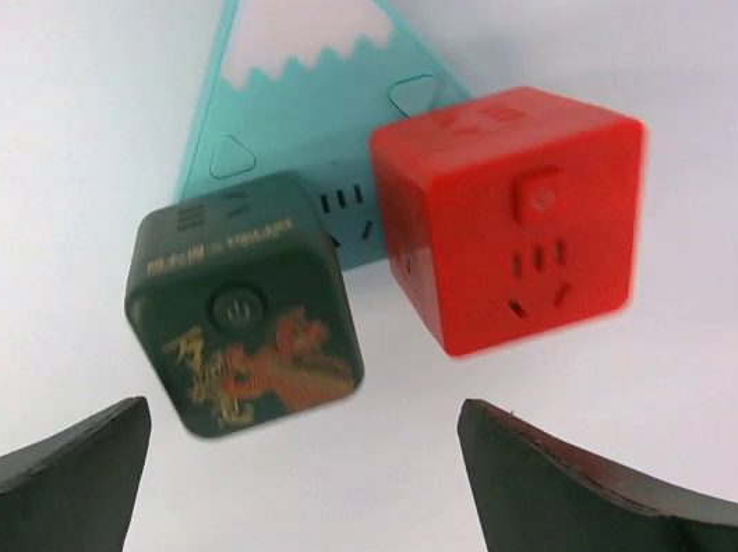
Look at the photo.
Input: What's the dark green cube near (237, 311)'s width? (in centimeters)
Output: About 6 centimeters, judging by the image.
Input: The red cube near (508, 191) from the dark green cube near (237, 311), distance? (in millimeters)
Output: I get 79 millimeters.
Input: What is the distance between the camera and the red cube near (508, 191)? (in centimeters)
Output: Depth: 14 centimeters.
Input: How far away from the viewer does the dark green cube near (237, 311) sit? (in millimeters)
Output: Close to 152 millimeters.
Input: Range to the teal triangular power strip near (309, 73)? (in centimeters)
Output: Roughly 20 centimeters.
